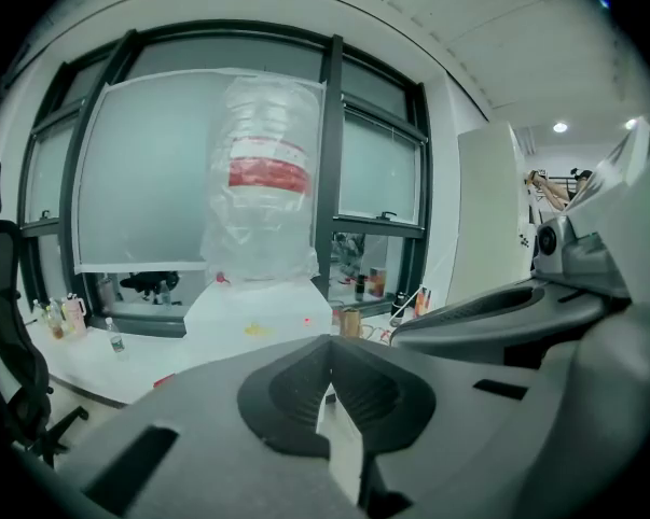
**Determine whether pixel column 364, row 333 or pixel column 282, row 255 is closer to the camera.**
pixel column 282, row 255

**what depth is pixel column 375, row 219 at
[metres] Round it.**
1.02 meters

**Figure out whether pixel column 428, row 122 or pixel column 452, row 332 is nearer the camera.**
pixel column 452, row 332

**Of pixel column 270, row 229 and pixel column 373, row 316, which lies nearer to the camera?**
pixel column 270, row 229

